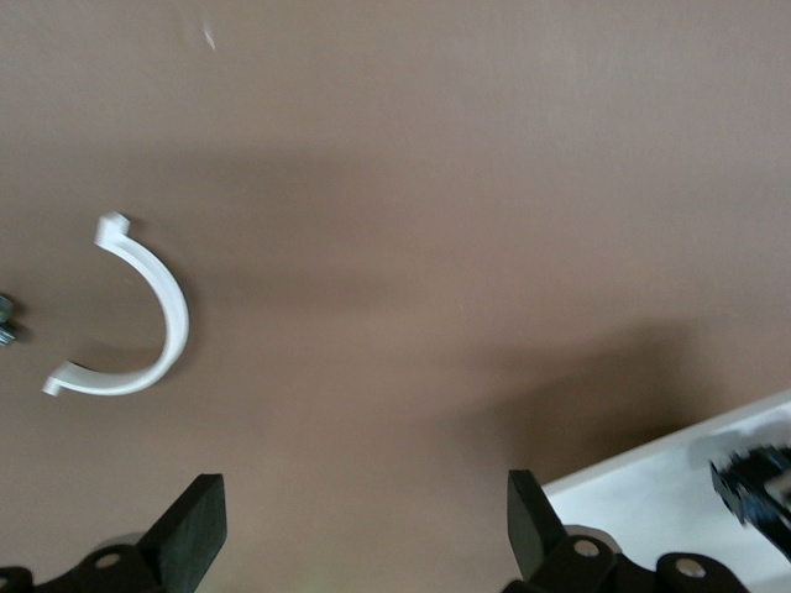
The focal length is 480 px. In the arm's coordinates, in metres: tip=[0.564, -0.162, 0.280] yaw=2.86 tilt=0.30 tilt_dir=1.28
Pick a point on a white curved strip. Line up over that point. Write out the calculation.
White curved strip: pixel (76, 377)
Spot straight below the gripper: (387, 250)
Offset right in the image ≈ -0.303 m
Offset up in the image ≈ -0.117 m
Image right, in the arm's axes = (cos(yaw), sin(yaw)) = (cos(2.86), sin(2.86)) = (-0.961, 0.278)
Image up, in the arm's axes = (-sin(yaw), cos(yaw)) = (-0.278, -0.961)
Move = offset right × image right + offset up × image up = -0.303 × (-0.961, 0.278) + (-0.117) × (-0.278, -0.961) = (0.324, 0.028) m
Target = tip + move = (0.564, -0.162) + (0.324, 0.028) = (0.888, -0.134) m
Distance to move = √(0.324² + 0.028²) = 0.325 m
Lined up before the move (within 0.02 m)? 0.325 ≥ 0.02, so no
